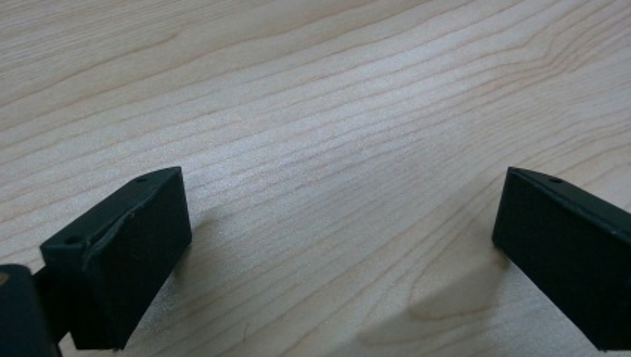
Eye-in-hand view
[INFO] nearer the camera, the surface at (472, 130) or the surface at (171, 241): the surface at (171, 241)
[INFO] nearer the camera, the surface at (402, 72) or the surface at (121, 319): the surface at (121, 319)
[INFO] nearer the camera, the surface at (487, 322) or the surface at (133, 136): the surface at (487, 322)
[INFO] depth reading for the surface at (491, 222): 124 millimetres
